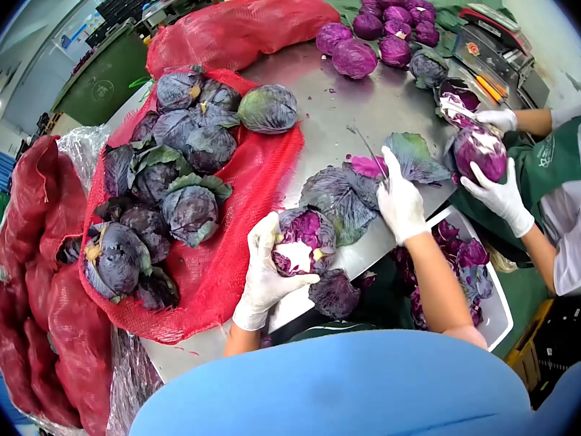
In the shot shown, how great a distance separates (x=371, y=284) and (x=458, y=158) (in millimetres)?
367

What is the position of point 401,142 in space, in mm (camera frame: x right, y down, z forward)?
(270, -184, 475)

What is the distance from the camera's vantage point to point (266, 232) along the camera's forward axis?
1.116ft

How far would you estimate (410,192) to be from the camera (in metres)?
0.332

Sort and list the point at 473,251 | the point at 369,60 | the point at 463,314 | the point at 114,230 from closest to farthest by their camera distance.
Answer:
the point at 463,314 → the point at 114,230 → the point at 369,60 → the point at 473,251

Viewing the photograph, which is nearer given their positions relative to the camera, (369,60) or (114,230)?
(114,230)

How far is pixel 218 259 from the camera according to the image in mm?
431

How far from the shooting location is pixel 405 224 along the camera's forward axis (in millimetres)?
321

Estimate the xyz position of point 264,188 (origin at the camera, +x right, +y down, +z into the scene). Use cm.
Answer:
(-5.7, -6.4, 48.0)

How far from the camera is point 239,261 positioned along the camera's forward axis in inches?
16.47

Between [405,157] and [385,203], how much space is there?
0.678 feet

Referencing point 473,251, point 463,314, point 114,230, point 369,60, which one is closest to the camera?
point 463,314

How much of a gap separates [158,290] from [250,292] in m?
0.265

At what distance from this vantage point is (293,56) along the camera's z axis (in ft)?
2.153

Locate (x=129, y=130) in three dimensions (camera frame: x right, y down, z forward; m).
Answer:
(-0.488, -0.266, 0.508)

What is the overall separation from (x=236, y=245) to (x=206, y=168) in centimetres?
20.6

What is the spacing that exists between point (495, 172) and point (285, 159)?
1.575 feet

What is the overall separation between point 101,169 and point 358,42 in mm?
736

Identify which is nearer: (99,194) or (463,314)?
(463,314)

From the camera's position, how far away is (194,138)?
471 mm

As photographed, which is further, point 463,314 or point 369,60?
point 369,60

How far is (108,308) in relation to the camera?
31.4 centimetres

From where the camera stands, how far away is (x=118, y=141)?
0.474 m
